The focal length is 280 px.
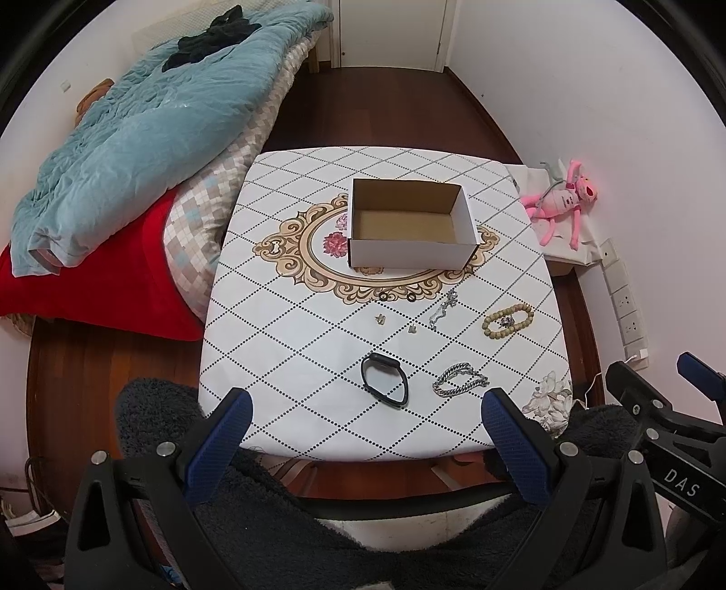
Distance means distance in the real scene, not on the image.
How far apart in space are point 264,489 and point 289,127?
61.01 inches

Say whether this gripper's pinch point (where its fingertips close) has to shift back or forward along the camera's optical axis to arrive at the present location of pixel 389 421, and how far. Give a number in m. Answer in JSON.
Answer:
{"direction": "forward", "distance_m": 0.196}

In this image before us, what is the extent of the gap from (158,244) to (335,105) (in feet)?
4.760

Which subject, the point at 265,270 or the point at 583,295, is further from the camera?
the point at 583,295

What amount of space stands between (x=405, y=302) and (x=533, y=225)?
696 mm

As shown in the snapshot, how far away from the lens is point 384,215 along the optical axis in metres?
0.441

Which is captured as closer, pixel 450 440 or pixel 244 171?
pixel 450 440

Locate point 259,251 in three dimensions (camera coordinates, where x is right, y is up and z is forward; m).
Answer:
(-0.167, 0.090, 0.413)

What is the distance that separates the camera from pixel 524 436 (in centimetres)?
7.3

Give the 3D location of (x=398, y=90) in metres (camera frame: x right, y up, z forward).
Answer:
(0.226, 1.470, 1.443)

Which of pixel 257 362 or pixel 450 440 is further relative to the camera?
pixel 257 362

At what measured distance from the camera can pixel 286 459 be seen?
0.350 meters

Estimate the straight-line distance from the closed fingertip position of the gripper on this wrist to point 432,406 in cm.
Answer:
23.9

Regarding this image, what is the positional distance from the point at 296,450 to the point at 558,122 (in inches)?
52.07

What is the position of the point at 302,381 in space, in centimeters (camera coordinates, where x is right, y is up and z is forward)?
(-8.0, -9.3, 34.3)

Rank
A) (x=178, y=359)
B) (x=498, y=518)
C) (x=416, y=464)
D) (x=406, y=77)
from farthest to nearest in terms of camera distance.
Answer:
1. (x=406, y=77)
2. (x=178, y=359)
3. (x=416, y=464)
4. (x=498, y=518)

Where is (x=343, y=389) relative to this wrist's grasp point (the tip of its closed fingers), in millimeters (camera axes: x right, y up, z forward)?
(-27, -67, 210)

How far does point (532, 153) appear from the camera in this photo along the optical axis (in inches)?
38.17

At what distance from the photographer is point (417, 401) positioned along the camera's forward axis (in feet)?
1.105

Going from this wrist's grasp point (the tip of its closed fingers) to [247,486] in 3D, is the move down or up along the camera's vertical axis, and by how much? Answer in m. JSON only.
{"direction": "down", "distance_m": 0.162}

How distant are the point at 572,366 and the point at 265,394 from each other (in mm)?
991

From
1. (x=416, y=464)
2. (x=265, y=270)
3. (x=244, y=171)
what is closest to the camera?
(x=265, y=270)

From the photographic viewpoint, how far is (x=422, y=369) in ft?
1.157

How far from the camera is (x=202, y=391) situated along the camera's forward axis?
32.8cm

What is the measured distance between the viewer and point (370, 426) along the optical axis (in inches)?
12.76

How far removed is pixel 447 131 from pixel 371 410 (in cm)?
149.7

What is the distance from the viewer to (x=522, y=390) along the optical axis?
34.1 centimetres
